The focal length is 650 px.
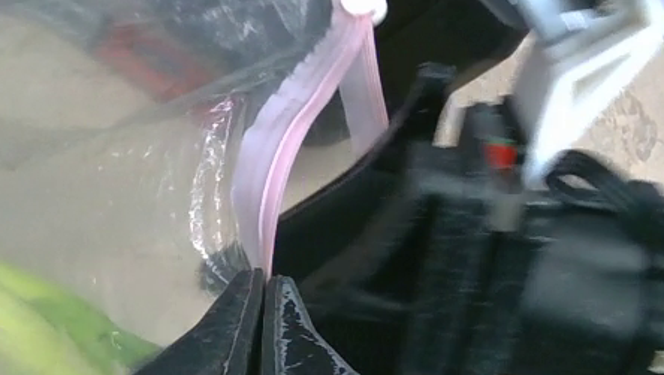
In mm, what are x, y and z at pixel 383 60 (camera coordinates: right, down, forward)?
(28, -70, 356)

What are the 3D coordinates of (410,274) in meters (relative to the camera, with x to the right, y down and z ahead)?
(0.019, 0.021, 0.161)

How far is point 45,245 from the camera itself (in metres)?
0.319

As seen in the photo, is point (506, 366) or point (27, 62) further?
point (27, 62)

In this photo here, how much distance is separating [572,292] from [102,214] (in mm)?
236

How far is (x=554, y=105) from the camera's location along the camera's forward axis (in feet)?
0.516

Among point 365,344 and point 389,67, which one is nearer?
point 365,344

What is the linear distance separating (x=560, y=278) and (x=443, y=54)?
18.7 cm

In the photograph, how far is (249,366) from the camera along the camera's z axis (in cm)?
8.9

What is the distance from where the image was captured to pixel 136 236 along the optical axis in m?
0.322

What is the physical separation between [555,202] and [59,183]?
258 millimetres

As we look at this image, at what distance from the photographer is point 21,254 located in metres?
0.315

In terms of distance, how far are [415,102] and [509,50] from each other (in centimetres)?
13.1

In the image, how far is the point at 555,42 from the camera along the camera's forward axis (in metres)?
0.155

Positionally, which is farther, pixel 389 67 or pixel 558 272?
pixel 389 67

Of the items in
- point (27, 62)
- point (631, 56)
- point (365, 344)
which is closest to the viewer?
point (631, 56)

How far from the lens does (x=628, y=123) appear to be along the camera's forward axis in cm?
68.9

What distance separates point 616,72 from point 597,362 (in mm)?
76

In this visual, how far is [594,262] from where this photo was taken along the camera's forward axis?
0.173 metres

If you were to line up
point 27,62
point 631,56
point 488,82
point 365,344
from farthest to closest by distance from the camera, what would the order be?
point 488,82 > point 27,62 > point 365,344 > point 631,56

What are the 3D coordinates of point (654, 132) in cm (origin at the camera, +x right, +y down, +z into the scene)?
(34.6, -6.0, 71.0)

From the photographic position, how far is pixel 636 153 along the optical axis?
2.253 feet

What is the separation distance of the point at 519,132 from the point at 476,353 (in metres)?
0.057
